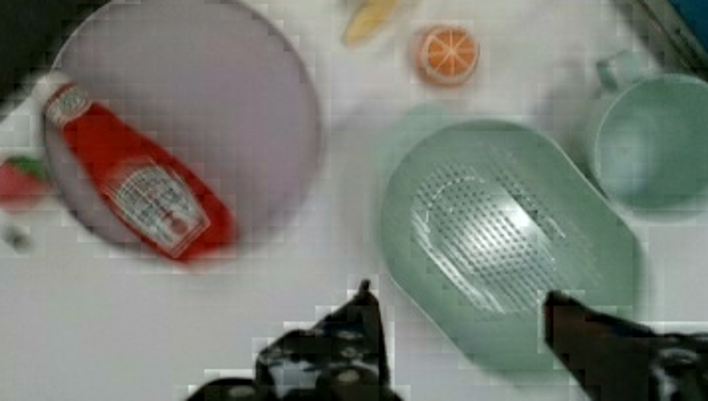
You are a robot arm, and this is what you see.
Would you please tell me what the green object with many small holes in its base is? It is a green colander, or strainer.
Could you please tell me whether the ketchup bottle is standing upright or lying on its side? Lying on its side
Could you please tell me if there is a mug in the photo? Yes, there is.
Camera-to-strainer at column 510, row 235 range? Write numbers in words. fifty-five centimetres
